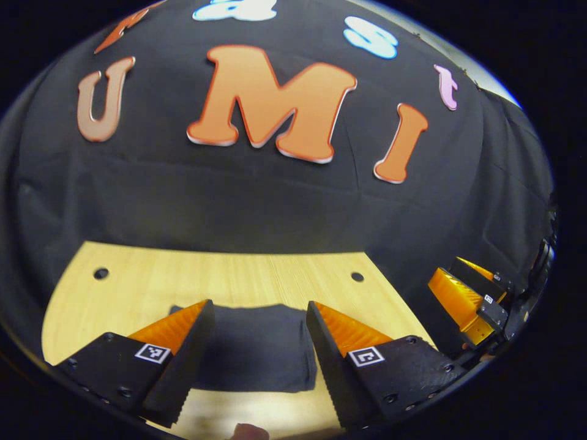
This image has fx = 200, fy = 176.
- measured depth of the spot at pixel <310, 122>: 385 mm
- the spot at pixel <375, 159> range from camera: 461 mm
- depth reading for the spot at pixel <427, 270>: 808 mm
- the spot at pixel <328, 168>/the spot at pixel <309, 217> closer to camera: The spot at pixel <328, 168>
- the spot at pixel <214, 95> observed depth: 290 mm
